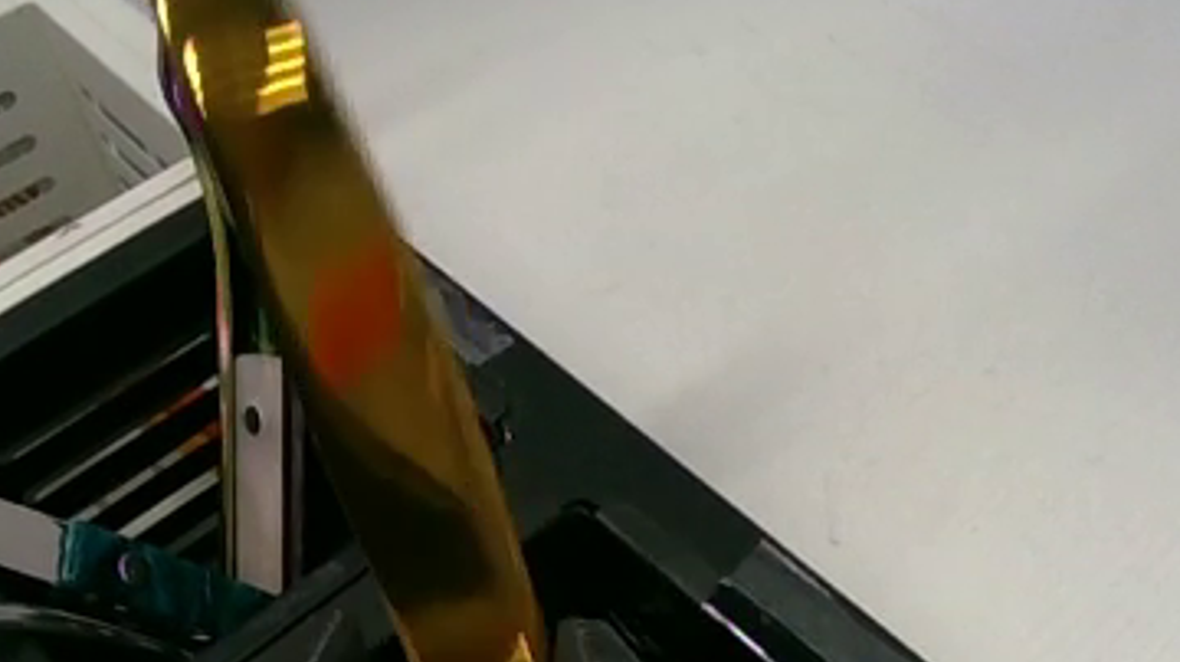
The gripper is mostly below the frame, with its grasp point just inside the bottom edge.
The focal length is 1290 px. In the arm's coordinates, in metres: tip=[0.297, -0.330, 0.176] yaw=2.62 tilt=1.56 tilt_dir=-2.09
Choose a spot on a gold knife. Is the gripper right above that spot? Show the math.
Gold knife: at (339, 250)
Where the gripper would land: (454, 644)
Gap right in the image ~ -0.009 m
Gap up in the image ~ 0.021 m
Image right, in the arm's axes = (cos(yaw), sin(yaw)) = (cos(2.62), sin(2.62)) = (-0.867, 0.498)
Image up, in the arm's axes = (-sin(yaw), cos(yaw)) = (-0.498, -0.867)
Move = gap right * image right + gap up * image up = -0.009 * (-0.867, 0.498) + 0.021 * (-0.498, -0.867) = (-0.003, -0.023) m
Target = tip + move = (0.297, -0.330) + (-0.003, -0.023) = (0.294, -0.353) m
Distance to move = sqrt((-0.003)**2 + (-0.023)**2) = 0.023 m
Lined up (within 0.02 m)? 0.023 >= 0.02, so no
